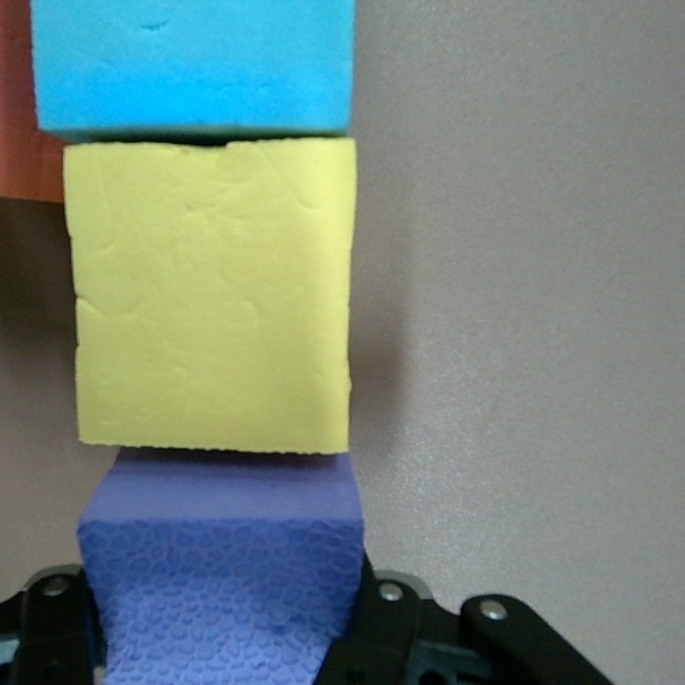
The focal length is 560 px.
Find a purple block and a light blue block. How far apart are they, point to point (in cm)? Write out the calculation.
Purple block: at (221, 555), depth ≈ 11.6 cm
Light blue block: at (127, 70), depth ≈ 10.0 cm
Gap in the image plane ≈ 9.5 cm
Depth gap = 11.6 − 10.0 = 1.6 cm
Straight-line distance = √(gap in the image plane² + depth gap²) = √(9.5² + 1.6²) = 9.6 cm
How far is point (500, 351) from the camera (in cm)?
16.5
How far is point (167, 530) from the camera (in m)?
0.113
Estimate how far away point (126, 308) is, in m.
0.112
